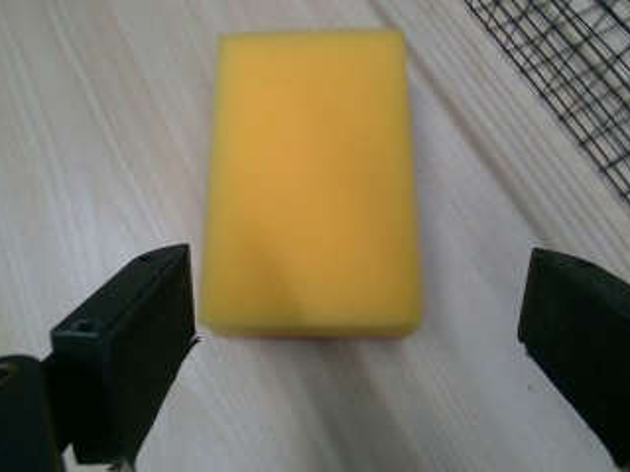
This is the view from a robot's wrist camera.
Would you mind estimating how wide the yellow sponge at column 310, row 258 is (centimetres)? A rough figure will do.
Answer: Something like 7 centimetres.
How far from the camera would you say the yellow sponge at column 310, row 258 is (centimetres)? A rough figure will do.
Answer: Close to 14 centimetres.
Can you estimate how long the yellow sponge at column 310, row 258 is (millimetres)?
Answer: That's around 108 millimetres.
